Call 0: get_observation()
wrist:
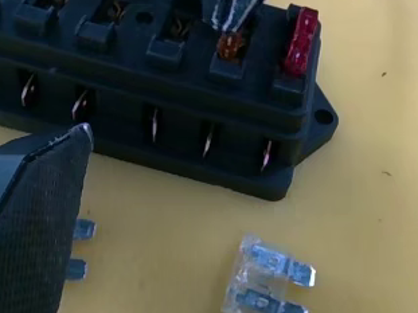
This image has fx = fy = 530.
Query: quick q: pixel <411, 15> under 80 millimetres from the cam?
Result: No
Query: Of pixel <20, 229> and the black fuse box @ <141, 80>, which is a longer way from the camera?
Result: The black fuse box @ <141, 80>
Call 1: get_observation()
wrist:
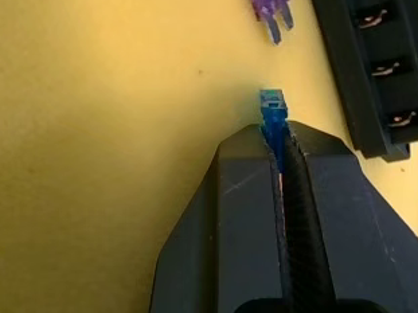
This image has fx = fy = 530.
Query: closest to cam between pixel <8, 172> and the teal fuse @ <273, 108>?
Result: Pixel <8, 172>
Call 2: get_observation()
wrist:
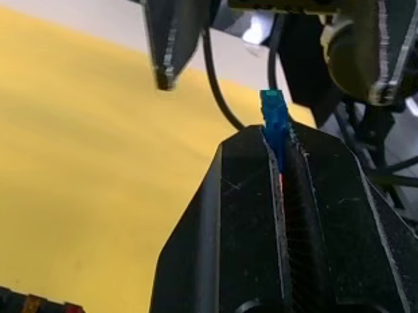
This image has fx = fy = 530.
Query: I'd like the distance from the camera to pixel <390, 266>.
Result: 62 millimetres
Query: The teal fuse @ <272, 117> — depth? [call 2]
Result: 92 millimetres
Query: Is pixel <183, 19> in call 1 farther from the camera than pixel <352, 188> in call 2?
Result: Yes
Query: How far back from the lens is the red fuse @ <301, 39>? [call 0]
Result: 130 millimetres
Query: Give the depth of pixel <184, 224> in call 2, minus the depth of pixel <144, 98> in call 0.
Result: -64 millimetres
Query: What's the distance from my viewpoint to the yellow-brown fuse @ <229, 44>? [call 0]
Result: 130 millimetres
